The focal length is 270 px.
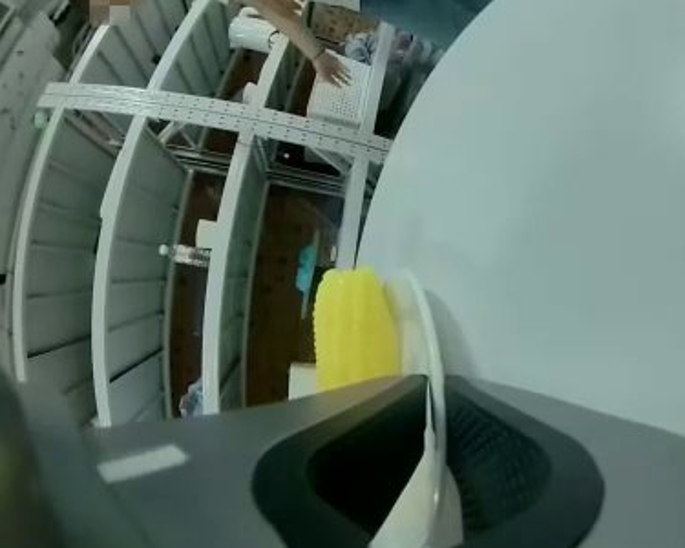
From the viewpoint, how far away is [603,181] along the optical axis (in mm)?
49

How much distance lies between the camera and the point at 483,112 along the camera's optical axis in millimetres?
110

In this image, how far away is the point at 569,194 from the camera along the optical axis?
0.06 meters

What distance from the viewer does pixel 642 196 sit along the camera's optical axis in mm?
38

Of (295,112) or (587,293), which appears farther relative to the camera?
(295,112)

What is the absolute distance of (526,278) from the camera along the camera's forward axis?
8.1cm

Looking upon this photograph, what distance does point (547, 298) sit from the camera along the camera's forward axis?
0.07 meters

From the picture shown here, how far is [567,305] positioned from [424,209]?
126 mm

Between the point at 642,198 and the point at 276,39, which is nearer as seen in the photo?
the point at 642,198

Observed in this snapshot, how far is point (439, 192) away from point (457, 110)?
0.05 m

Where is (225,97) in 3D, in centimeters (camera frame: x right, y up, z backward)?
(-75.2, 99.4, -149.2)

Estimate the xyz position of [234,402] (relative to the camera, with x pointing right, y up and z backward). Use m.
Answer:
(-0.530, -0.601, -1.314)

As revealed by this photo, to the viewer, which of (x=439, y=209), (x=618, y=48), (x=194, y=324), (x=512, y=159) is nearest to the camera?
(x=618, y=48)

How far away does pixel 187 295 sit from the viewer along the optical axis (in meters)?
1.52

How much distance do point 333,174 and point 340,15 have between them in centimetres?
126.3

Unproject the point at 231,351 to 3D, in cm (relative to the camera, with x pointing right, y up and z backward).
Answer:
(-51.7, -35.2, -130.3)

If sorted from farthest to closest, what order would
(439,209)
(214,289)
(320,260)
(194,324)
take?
(194,324)
(320,260)
(214,289)
(439,209)

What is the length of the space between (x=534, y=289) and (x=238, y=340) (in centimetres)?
157.7

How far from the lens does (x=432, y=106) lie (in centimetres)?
17.5

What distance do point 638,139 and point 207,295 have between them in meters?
1.03

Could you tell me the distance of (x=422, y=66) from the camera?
3.306 feet

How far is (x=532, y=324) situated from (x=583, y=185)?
49 mm

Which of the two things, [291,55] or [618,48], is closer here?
[618,48]
